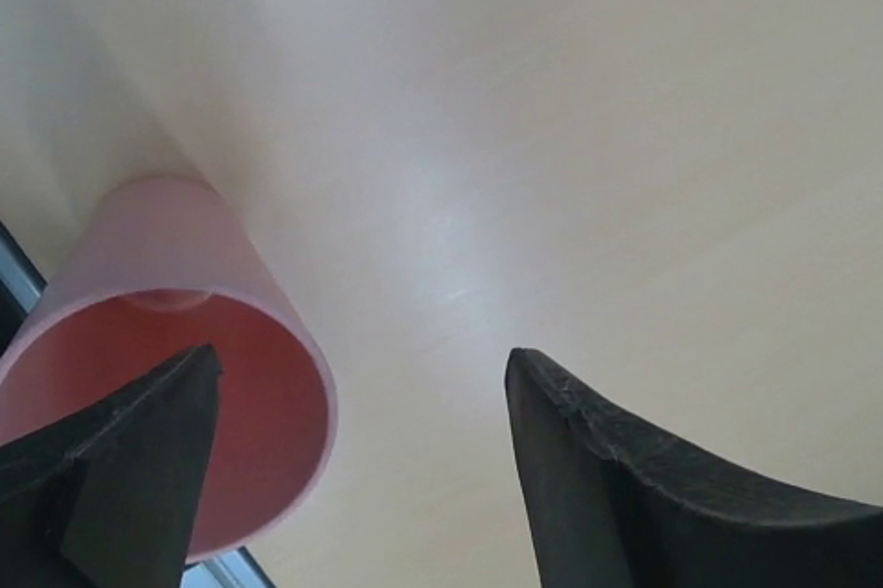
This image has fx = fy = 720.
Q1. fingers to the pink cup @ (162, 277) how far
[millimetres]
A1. It measures 54 millimetres.

